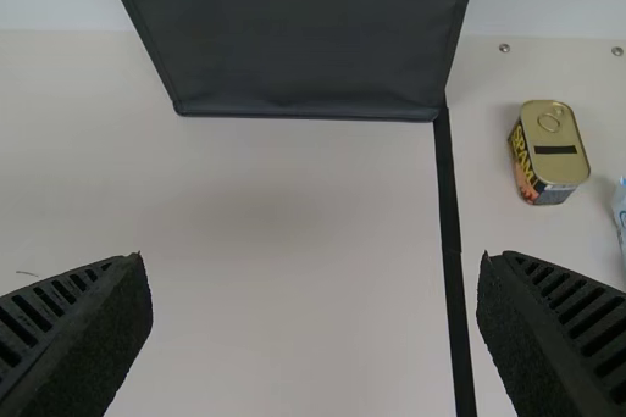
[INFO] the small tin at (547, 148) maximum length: 108 mm
